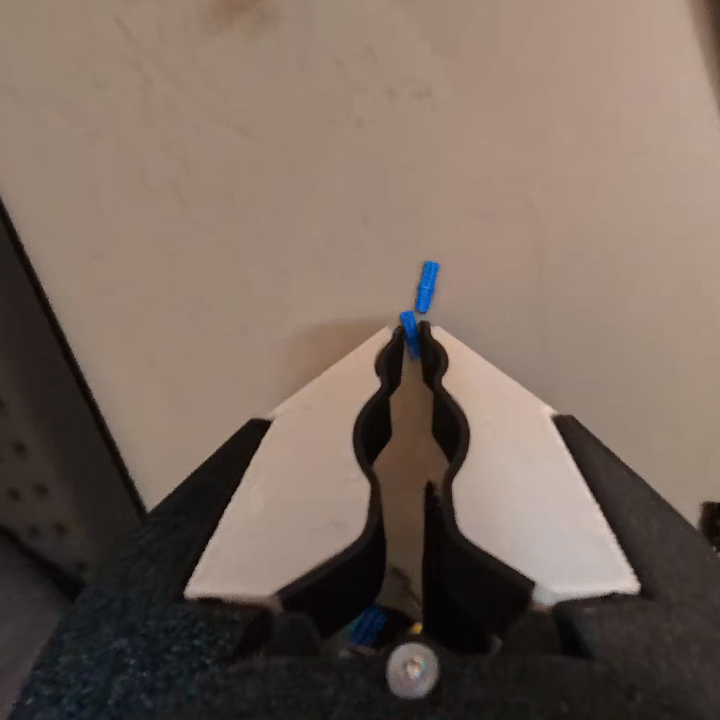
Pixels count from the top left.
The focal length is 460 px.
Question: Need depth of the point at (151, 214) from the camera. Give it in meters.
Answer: 0.193 m

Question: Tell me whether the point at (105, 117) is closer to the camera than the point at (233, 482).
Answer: no

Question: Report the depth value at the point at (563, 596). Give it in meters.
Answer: 0.059 m

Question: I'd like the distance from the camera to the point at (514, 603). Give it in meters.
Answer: 0.063 m

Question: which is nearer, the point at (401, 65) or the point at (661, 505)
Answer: the point at (661, 505)

